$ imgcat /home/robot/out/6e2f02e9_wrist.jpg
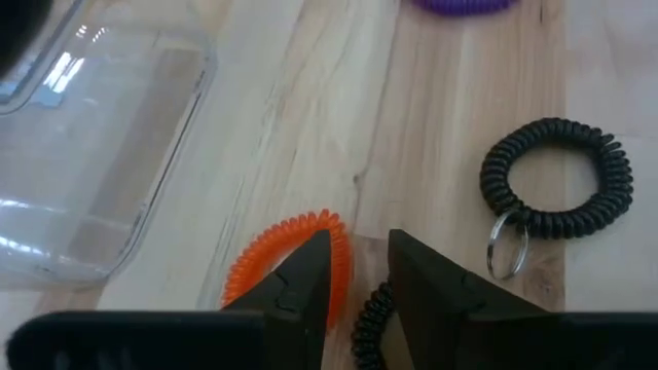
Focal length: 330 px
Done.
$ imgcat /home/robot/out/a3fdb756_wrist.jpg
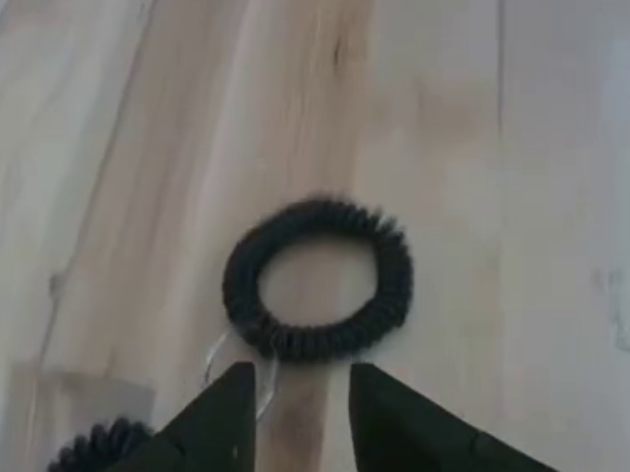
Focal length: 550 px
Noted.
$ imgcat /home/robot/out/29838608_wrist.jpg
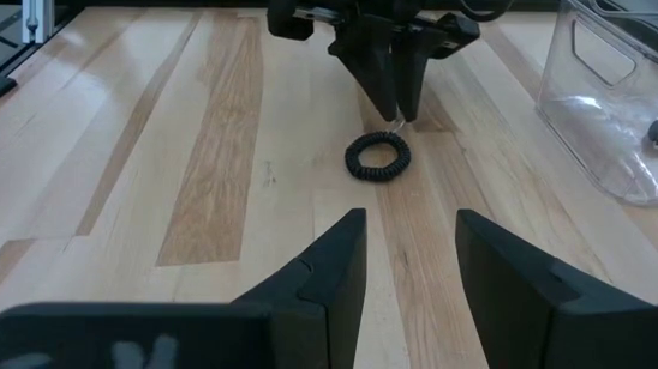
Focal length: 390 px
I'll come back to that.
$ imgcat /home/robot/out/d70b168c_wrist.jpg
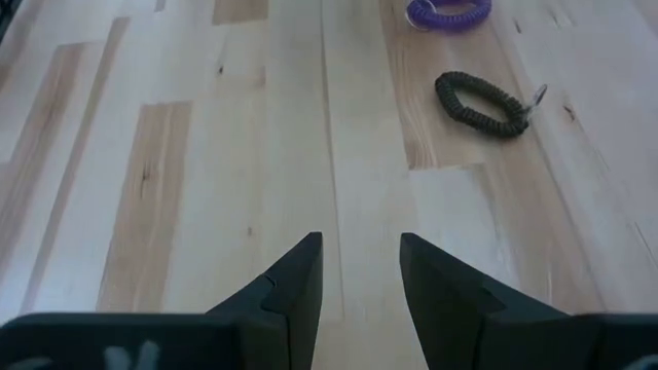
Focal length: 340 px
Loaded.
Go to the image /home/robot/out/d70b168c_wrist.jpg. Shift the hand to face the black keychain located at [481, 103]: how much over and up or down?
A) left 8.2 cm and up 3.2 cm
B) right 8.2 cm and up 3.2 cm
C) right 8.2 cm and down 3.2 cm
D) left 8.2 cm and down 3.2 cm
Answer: B
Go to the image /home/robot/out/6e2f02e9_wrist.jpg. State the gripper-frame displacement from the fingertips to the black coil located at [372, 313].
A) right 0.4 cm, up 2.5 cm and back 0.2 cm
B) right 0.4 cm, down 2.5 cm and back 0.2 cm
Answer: B
